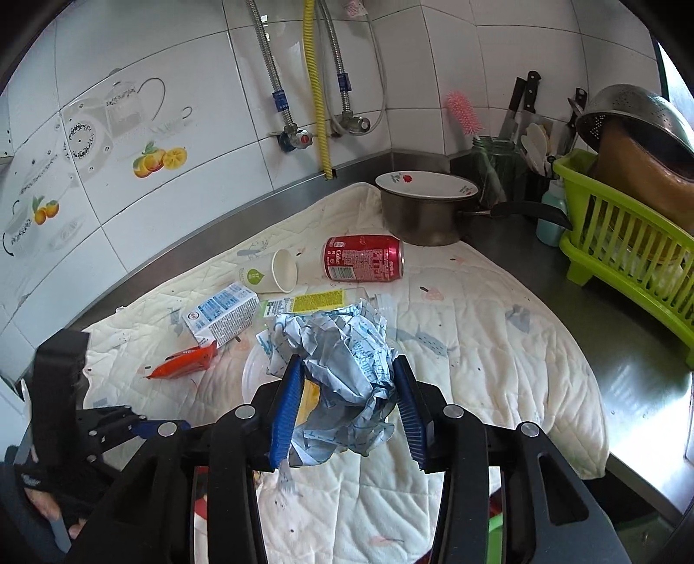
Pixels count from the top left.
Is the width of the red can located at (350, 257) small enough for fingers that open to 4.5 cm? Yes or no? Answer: no
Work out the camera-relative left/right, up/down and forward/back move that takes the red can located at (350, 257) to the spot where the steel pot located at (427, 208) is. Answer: 12.2 cm right, 8.5 cm up and 2.9 cm forward
